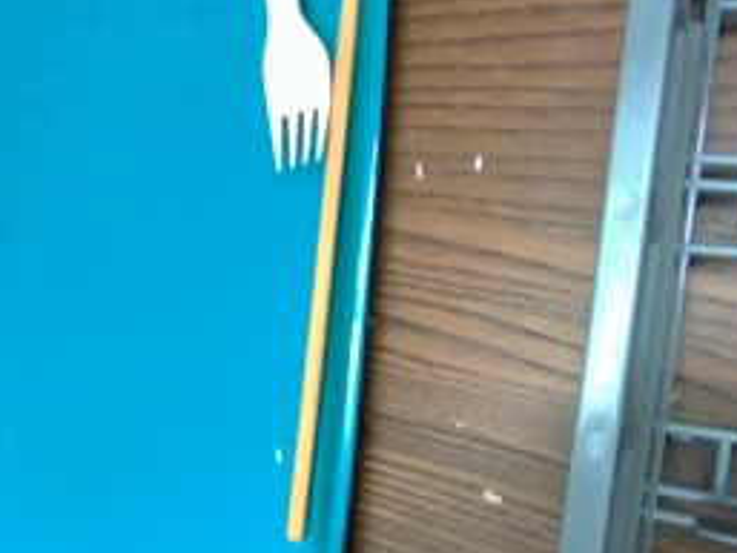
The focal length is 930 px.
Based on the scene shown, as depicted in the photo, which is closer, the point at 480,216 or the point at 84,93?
the point at 480,216

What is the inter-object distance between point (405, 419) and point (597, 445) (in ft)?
0.41

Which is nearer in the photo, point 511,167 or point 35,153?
point 511,167

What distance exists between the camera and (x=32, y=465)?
1.225 feet

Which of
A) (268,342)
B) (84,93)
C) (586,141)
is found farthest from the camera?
(84,93)

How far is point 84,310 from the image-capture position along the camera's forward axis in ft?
1.22

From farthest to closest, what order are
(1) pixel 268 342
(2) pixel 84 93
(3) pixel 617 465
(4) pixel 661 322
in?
1. (2) pixel 84 93
2. (1) pixel 268 342
3. (4) pixel 661 322
4. (3) pixel 617 465

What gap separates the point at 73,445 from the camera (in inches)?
14.47

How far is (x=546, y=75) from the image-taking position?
324mm

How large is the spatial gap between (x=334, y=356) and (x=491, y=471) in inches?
2.59

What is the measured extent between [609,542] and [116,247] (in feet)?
0.75

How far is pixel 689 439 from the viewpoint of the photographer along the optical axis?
0.29 meters

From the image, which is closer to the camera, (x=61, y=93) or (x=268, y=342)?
(x=268, y=342)

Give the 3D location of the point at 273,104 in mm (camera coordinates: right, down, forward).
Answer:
(-36, -63, 343)

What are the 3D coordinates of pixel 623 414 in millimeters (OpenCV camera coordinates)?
(55, 30, 213)

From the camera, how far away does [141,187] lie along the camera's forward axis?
367mm

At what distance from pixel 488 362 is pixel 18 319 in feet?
0.65

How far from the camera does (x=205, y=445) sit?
0.35m

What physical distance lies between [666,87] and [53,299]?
258mm

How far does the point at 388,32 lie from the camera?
0.34 m

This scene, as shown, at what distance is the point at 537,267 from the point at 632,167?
0.11 metres

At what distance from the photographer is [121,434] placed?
1.182 ft

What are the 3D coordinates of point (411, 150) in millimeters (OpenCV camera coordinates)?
(14, -44, 336)
